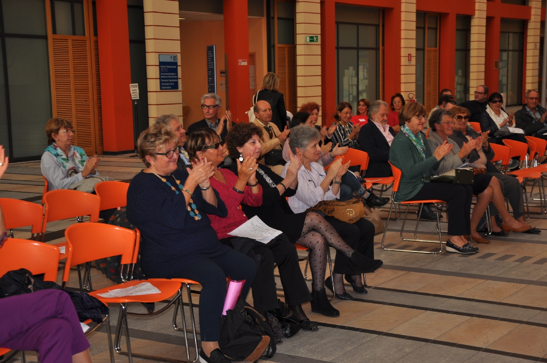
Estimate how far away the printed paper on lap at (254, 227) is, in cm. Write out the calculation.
Opposite edges: (227, 233), (282, 231)
Real size ≈ 35.1 cm
Apparent size = √((282 − 227)² + (233 − 231)²) = 55 px
Focal length ≈ 620 px
Depth = focal length × real size ÷ apparent size = 620 × 35.1 ÷ 55 = 395.7 cm
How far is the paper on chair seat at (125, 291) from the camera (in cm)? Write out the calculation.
Opposite edges: (97, 294), (157, 288)
Real size ≈ 33.3 cm
Apparent size = √((157 − 97)² + (294 − 288)²) = 60 px
Depth = focal length × real size ÷ apparent size = 620 × 33.3 ÷ 60 = 344.1 cm
